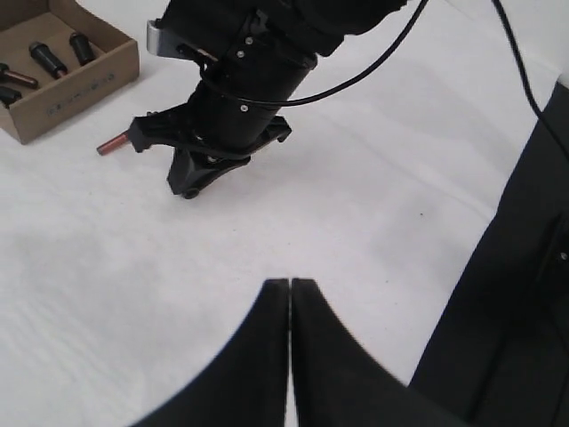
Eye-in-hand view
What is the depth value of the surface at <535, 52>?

76.4 cm

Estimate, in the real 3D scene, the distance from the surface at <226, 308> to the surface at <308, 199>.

15.3 cm

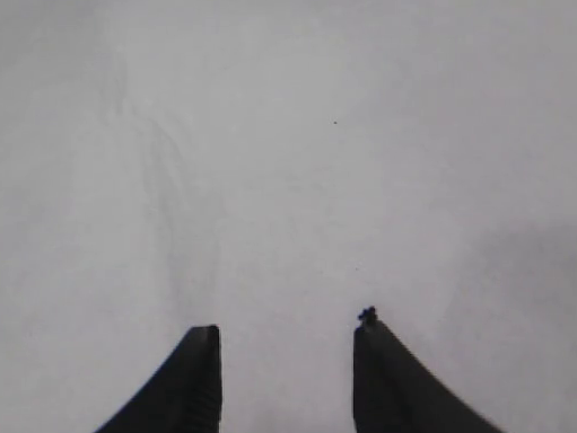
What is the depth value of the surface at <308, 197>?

25.5 cm

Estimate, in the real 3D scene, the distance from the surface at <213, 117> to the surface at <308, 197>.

8.5 cm

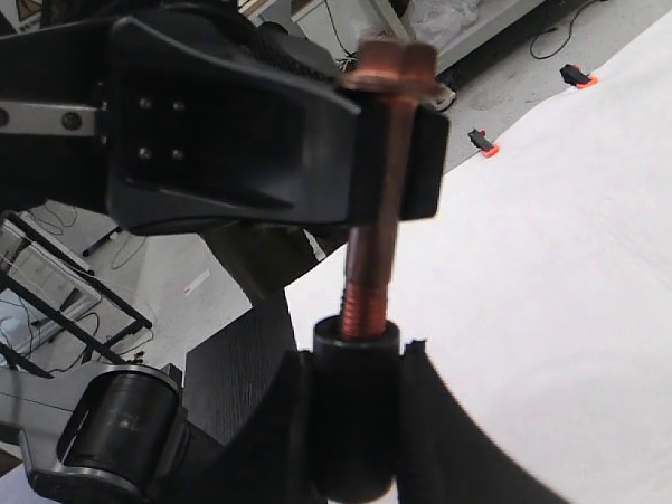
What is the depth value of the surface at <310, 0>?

289.6 cm

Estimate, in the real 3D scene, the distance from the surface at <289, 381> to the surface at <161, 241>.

359.6 cm

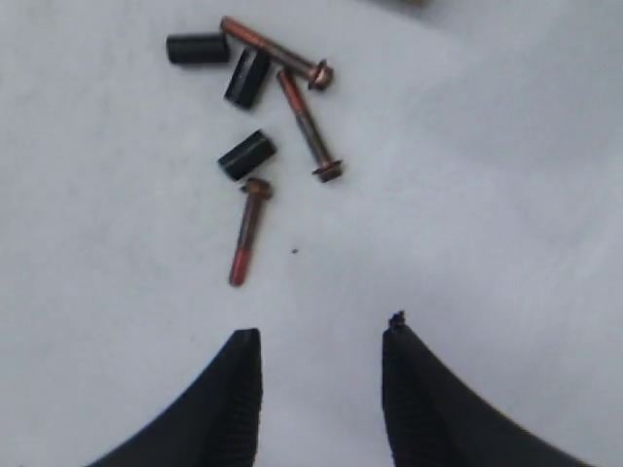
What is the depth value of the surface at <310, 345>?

27.5 cm

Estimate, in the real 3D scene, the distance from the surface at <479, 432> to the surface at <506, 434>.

0.4 cm

